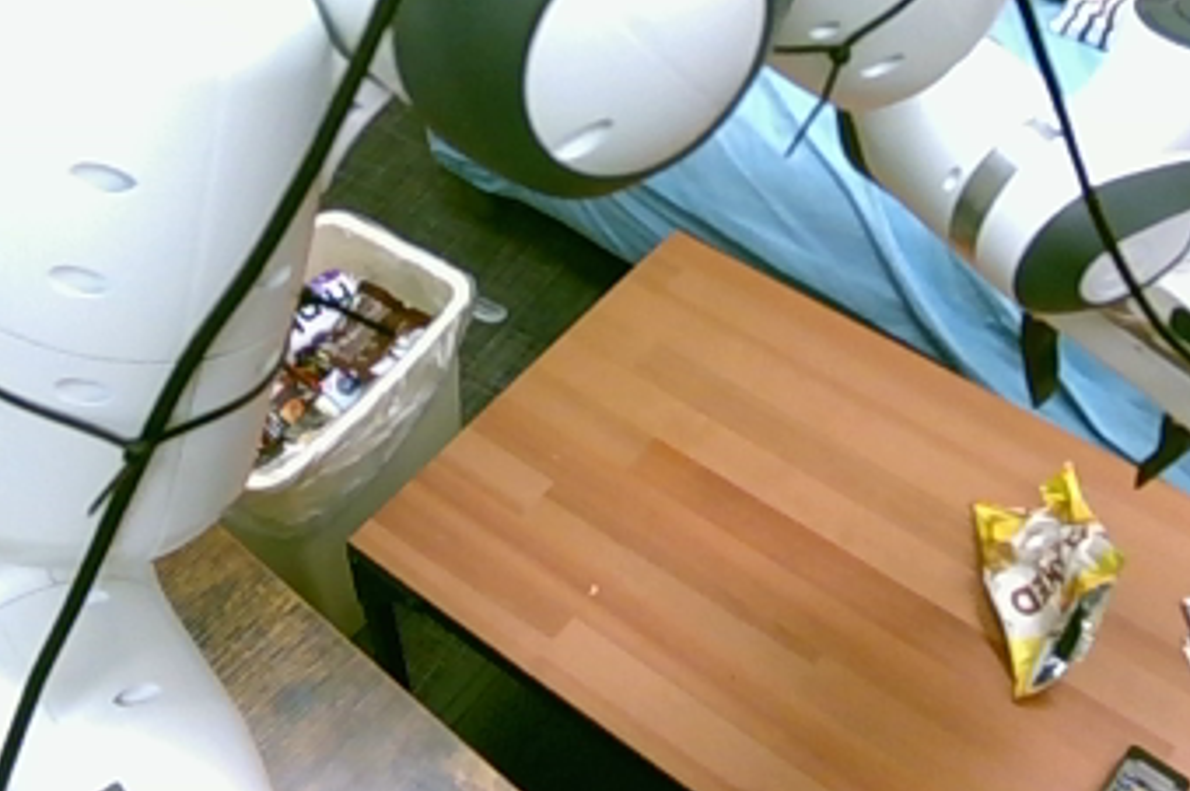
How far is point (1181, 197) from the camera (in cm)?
64.5
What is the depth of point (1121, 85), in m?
0.643
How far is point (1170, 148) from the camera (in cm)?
64.7
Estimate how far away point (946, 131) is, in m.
0.679
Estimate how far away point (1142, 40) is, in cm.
64.4
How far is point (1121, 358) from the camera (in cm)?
81.2
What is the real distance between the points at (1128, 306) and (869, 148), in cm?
17.1
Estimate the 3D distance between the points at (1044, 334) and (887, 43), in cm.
45.8
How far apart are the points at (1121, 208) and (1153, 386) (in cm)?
20.8
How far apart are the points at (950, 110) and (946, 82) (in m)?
0.017
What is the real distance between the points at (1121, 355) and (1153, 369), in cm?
2.3
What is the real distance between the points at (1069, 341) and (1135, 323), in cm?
10.1
